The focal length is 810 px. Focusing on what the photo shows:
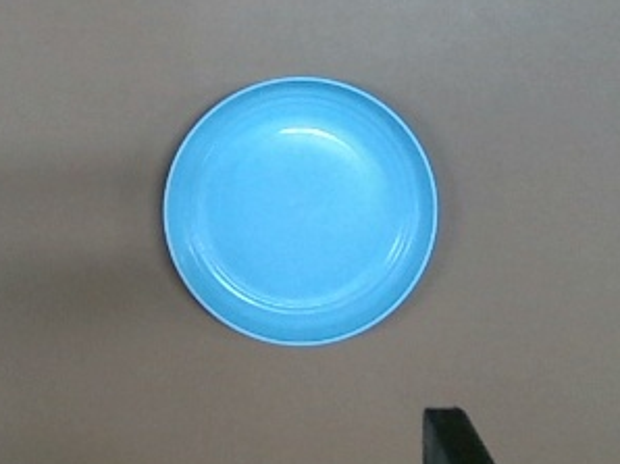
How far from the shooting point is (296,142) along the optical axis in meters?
0.594

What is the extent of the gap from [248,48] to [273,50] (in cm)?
1.9

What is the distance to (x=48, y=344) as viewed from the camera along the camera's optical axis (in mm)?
621

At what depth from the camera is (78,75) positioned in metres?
0.579

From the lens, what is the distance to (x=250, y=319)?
609 mm

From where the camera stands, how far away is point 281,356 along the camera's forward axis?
634 mm

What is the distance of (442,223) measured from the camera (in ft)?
2.031

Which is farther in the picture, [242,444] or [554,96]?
[242,444]

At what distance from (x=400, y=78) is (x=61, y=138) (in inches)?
10.12

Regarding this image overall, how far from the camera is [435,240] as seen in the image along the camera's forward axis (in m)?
0.622

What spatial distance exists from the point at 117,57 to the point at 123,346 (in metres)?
0.222

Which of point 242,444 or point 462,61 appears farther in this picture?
point 242,444

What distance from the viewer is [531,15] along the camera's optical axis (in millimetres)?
591

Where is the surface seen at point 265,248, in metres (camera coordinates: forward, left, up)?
(0.609, 0.035, -0.011)

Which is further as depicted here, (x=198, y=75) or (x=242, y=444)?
(x=242, y=444)

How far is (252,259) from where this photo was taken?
610 millimetres

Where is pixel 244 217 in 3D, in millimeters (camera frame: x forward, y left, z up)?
(603, 50, 12)

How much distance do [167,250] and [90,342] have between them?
0.094 meters

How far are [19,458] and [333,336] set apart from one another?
267 millimetres

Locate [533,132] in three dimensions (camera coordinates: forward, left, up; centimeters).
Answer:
(60.9, -16.5, 7.5)

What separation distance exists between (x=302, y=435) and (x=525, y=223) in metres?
0.236
